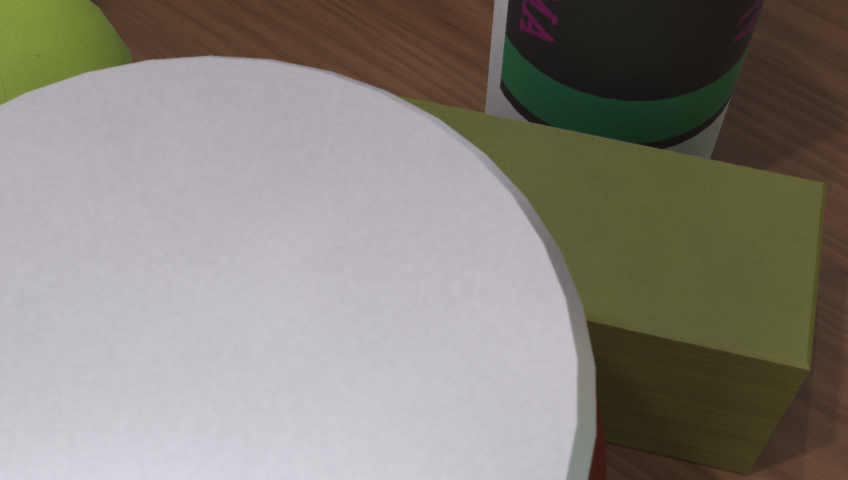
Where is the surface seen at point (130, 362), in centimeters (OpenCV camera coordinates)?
(-2.8, 1.2, 11.6)

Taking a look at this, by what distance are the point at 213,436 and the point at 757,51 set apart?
0.750 ft

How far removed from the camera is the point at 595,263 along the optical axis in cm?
21.4

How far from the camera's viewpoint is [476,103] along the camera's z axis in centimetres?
29.5

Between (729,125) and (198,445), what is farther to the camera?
(729,125)

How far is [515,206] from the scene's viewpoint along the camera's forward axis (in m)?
0.126

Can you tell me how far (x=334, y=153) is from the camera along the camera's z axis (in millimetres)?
129

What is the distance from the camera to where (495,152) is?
0.746 feet

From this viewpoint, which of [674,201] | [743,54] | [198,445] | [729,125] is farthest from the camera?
[729,125]

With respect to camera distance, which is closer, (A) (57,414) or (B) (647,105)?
(A) (57,414)

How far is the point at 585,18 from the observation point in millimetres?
221

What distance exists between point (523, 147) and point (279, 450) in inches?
5.00

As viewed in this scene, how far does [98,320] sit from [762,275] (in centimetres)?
13.2

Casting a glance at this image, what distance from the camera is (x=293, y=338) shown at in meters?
0.117

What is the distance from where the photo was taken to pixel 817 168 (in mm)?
285

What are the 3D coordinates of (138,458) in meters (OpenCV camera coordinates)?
(-0.026, 0.020, 0.110)

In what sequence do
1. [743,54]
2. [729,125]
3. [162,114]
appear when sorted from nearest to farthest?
[162,114] → [743,54] → [729,125]

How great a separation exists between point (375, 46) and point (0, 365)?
20.1cm

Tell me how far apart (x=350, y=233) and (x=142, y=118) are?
27 millimetres

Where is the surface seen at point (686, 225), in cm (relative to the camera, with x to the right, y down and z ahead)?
(4.7, -0.3, 21.9)

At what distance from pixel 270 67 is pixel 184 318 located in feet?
0.107

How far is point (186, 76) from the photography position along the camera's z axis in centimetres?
13.5
